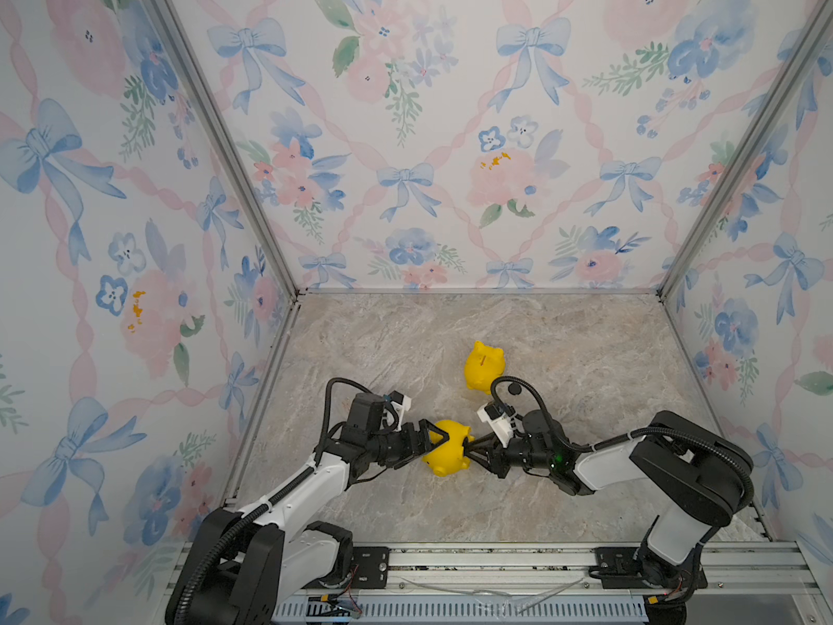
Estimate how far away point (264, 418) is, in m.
0.982
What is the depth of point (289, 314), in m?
1.235
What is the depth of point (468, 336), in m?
1.126
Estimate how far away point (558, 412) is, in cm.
97.3
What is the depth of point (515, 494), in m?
0.853
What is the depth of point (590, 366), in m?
1.062
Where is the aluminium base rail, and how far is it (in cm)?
(473, 576), 75.2 cm
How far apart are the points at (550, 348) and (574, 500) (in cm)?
41.3
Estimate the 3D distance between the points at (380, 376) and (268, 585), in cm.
63.6
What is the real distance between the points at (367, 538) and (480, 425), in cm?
34.6
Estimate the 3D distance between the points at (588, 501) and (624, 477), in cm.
28.9
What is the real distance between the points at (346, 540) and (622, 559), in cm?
53.0
